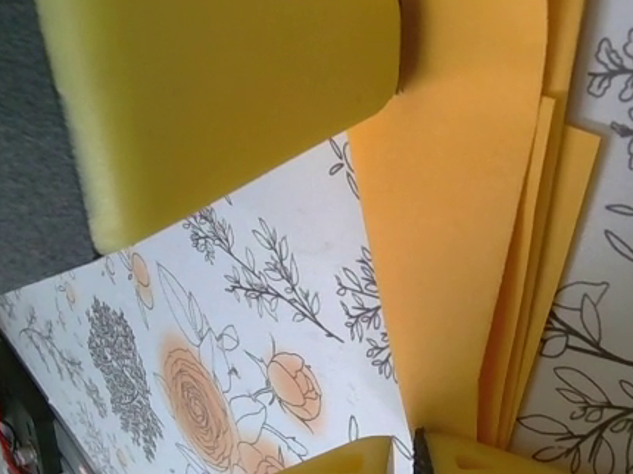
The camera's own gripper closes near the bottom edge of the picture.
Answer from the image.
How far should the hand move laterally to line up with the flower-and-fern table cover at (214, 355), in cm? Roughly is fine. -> Roughly 5cm to the left for the flower-and-fern table cover at (214, 355).
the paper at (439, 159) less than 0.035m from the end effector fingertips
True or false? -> False.
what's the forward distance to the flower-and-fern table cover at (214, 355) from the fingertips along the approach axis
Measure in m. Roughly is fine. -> Around 0.05m to go.
